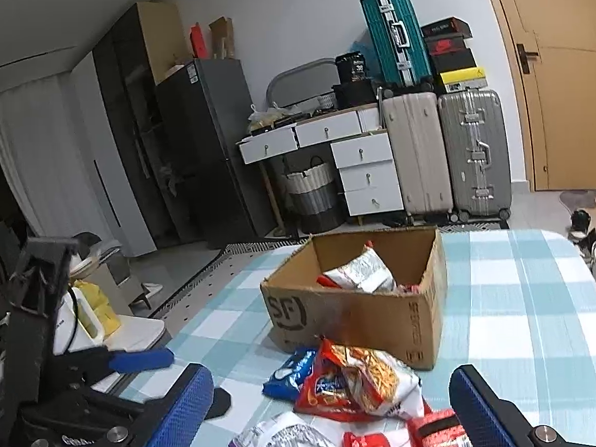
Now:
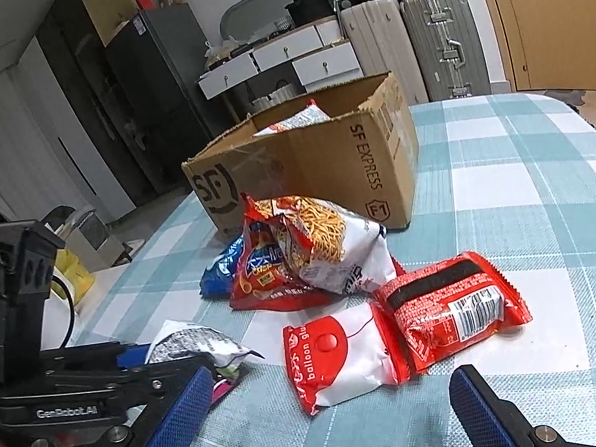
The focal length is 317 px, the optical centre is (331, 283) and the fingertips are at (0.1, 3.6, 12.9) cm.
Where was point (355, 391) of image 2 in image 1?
out of view
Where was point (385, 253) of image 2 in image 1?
[418, 396]
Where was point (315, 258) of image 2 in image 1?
[381, 405]
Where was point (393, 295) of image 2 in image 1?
[423, 427]
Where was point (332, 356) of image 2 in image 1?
out of view
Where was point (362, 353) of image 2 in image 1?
out of view
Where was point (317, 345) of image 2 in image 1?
out of view
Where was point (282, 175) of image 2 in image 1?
[348, 320]
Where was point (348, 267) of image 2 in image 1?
[394, 403]
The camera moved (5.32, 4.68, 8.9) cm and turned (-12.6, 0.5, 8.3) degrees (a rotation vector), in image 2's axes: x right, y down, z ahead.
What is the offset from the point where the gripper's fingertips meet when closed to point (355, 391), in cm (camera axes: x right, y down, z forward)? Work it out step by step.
Match in image 1: out of view, so can't triangulate
Depth by eye ≈ 15.5 cm
Right of the camera ≈ 1.2 cm
Down from the camera ≈ 5.5 cm
From the fingertips = (right, down, depth) - fingertips = (1.2, 5.5, 15.5) - (0.1, 3.6, 12.9) = (1.1, 1.9, 2.6) cm
Would the fingertips close on that exact spot? no
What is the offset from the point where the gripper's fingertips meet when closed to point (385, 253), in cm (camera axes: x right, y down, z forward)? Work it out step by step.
Match in image 1: (418, 396)
Lens distortion: too large to triangulate
Depth by eye ≈ 18.6 cm
Right of the camera = (x - centre x) * depth / focal length = (385 - 331) * 18.6 / 317 = 3.2 cm
Down from the camera = (y - centre y) * depth / focal length = (253 - 283) * 18.6 / 317 = -1.8 cm
From the fingertips = (right, down, depth) - fingertips = (3.2, -1.8, 18.6) - (0.1, 3.6, 12.9) = (3.1, -5.4, 5.7) cm
Would the fingertips close on that exact spot? no
